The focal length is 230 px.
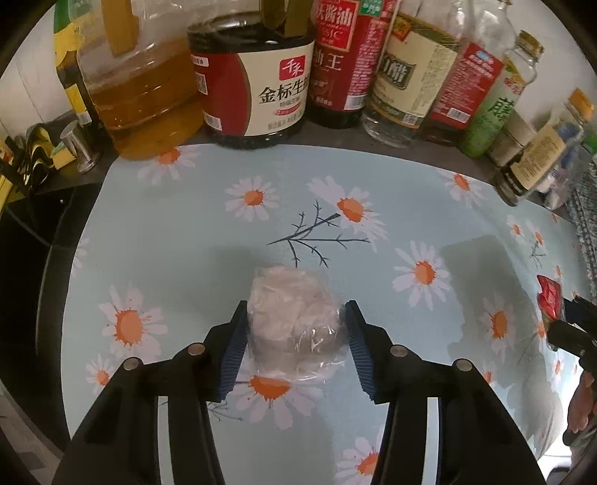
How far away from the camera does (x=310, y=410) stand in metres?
0.117

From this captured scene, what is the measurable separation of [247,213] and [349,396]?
0.144 m

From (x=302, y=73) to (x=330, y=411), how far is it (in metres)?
0.237

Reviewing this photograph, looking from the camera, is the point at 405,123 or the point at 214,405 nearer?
the point at 214,405

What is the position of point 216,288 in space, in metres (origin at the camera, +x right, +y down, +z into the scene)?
(-0.054, 0.026, 0.142)

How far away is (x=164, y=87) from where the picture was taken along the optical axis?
133 millimetres

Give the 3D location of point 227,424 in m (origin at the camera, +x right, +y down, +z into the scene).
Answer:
(-0.045, 0.109, 0.108)

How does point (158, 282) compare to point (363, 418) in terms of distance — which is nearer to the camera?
point (363, 418)

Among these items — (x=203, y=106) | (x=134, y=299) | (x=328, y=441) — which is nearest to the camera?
(x=328, y=441)

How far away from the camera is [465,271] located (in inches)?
6.39

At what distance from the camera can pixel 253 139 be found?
178 millimetres

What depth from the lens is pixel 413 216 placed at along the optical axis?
178 millimetres

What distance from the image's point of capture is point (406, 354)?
7.3 centimetres

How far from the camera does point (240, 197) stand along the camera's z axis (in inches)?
6.70

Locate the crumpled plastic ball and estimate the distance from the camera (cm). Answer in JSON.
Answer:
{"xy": [294, 317], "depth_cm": 8.9}

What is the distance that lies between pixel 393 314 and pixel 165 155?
240 mm

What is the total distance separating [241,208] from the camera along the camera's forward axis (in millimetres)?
166

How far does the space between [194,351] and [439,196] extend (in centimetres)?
22.9

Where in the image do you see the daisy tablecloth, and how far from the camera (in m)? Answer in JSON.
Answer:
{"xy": [187, 231], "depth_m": 0.155}
